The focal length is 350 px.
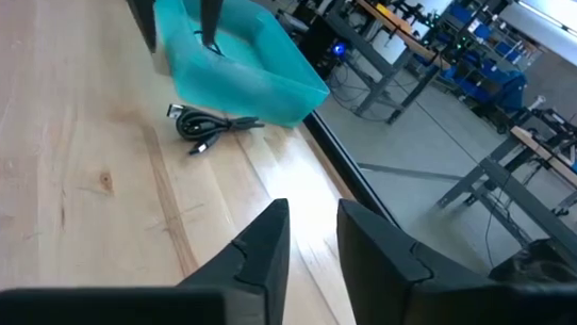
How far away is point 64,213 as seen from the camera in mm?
210

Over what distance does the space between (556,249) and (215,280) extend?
2525 mm

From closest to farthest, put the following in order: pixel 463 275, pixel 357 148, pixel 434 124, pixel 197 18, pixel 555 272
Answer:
pixel 463 275 < pixel 197 18 < pixel 555 272 < pixel 357 148 < pixel 434 124

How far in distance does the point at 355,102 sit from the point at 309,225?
10.349ft

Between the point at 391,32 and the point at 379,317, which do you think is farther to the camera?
the point at 391,32

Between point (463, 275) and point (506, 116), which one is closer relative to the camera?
point (463, 275)

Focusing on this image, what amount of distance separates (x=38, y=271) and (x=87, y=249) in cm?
2.7

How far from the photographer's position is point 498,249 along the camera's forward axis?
2617 mm

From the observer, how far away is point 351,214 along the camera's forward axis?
9.6cm

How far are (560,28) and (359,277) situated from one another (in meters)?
5.725

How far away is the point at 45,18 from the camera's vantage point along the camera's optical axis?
33.7 cm

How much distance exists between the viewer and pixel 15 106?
247mm

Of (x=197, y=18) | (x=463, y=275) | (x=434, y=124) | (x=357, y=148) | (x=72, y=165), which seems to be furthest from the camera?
(x=434, y=124)

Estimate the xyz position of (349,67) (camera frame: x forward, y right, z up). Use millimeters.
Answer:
(3527, 624, 968)

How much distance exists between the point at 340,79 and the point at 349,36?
1.450ft

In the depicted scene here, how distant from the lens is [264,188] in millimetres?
339

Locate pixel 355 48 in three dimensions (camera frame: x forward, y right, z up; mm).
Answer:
(3481, 671, 1150)

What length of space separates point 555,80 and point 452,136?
59.76 inches

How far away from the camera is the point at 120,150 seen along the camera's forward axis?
27.2 centimetres

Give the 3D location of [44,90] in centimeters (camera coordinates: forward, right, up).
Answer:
(27.3, -19.5, 5.8)

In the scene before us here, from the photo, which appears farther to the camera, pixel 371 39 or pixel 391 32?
pixel 371 39

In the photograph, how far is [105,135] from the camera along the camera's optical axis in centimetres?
27.4

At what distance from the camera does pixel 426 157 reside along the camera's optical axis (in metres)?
3.401
